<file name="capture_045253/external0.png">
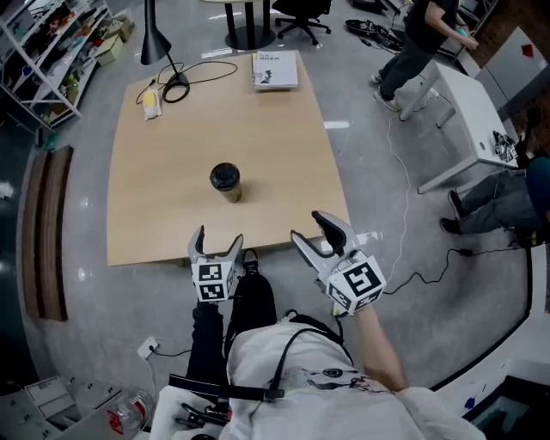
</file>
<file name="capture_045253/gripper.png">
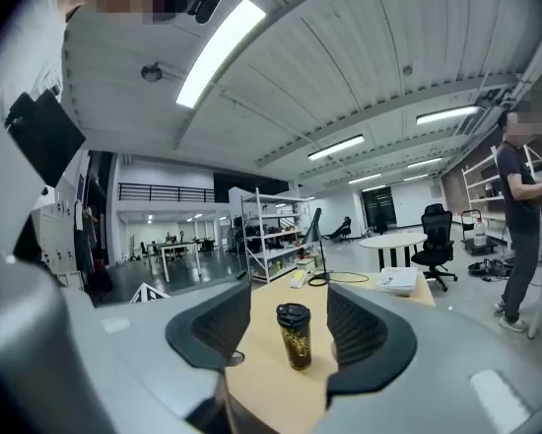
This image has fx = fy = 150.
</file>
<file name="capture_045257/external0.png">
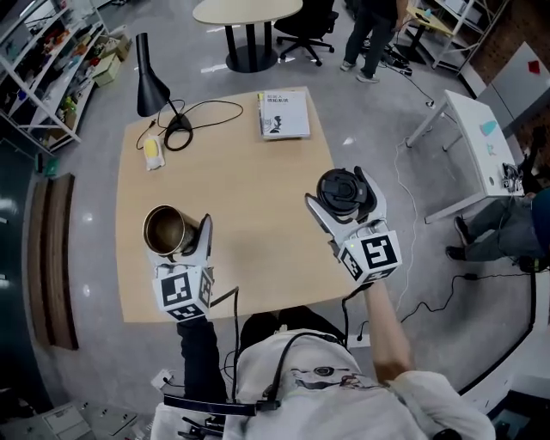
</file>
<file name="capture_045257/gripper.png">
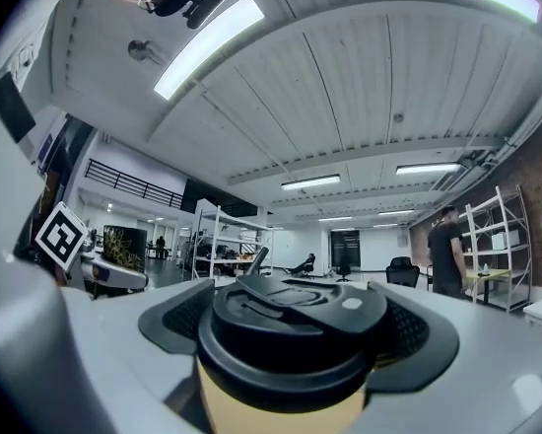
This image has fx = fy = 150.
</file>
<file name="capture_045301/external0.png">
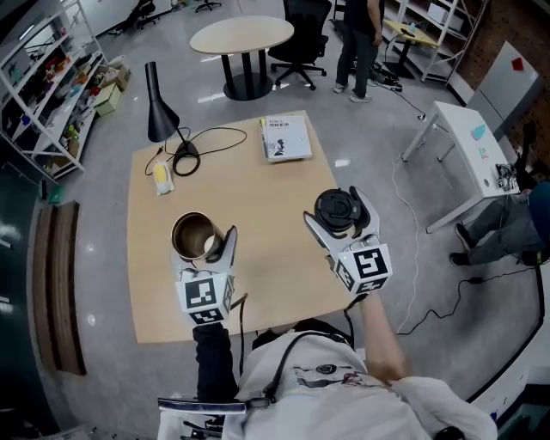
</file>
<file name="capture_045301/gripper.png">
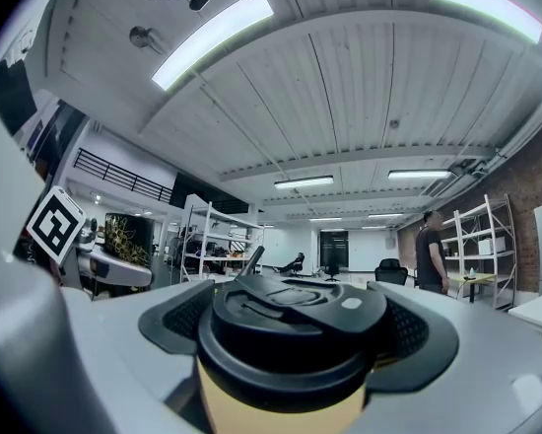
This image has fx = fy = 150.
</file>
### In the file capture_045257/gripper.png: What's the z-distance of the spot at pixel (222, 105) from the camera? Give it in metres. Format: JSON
{"answer_m": 1.47}

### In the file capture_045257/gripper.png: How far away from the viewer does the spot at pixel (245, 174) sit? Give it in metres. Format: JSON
{"answer_m": 3.11}

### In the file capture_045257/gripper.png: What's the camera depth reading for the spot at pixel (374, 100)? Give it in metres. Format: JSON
{"answer_m": 1.10}

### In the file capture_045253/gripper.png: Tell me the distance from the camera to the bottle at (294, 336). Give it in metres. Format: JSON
{"answer_m": 0.30}

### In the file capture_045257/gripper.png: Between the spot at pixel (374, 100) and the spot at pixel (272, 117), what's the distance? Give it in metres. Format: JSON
{"answer_m": 1.22}

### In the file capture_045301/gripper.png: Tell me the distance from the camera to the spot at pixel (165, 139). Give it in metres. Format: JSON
{"answer_m": 2.11}

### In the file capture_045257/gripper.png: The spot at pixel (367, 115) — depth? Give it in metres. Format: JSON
{"answer_m": 1.33}

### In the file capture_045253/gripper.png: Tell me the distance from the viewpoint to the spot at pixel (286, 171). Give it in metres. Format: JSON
{"answer_m": 4.22}

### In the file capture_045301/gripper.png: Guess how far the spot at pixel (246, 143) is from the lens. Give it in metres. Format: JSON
{"answer_m": 2.18}

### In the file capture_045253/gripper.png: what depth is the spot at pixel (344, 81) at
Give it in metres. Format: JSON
{"answer_m": 1.27}

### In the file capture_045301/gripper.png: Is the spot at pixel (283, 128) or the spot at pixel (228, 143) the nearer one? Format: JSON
{"answer": "spot at pixel (283, 128)"}

